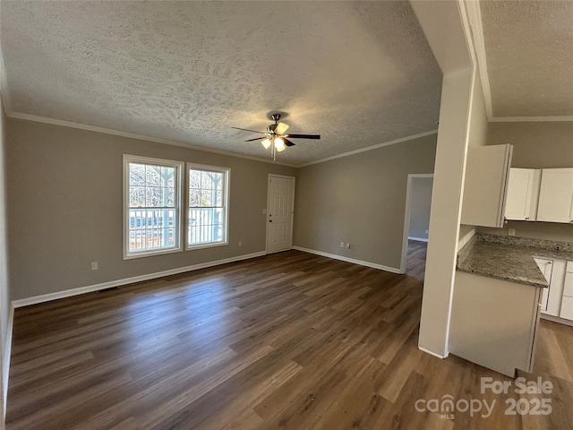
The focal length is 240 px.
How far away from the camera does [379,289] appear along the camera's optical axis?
4082mm

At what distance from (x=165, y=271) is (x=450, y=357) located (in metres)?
4.33

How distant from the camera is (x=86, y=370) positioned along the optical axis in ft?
6.69

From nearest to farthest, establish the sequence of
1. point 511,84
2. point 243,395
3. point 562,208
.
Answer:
point 243,395 → point 511,84 → point 562,208

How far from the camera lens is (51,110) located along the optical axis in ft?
9.57

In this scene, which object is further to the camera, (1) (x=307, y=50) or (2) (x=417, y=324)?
(2) (x=417, y=324)

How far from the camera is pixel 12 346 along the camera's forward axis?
2.30 m

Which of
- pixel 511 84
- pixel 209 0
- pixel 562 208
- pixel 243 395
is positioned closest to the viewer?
pixel 209 0

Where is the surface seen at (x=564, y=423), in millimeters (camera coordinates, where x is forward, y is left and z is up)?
(1704, -1961, -1468)

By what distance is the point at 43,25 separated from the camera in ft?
5.40

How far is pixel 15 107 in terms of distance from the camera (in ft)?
9.10

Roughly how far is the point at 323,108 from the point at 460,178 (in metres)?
1.88

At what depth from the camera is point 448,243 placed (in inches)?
89.1

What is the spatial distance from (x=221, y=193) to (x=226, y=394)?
157 inches

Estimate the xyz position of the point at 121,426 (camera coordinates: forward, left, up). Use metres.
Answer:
(1.56, 1.07, -1.37)

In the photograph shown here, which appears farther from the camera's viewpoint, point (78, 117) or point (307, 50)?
point (78, 117)

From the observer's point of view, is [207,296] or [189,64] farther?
[207,296]

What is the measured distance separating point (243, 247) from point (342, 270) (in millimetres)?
2307

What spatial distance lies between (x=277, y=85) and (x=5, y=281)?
336 centimetres

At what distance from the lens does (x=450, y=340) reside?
2393 millimetres

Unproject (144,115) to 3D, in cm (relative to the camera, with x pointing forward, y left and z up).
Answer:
(315, 185, 130)

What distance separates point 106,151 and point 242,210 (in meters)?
2.72

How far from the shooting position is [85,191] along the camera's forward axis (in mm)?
3473
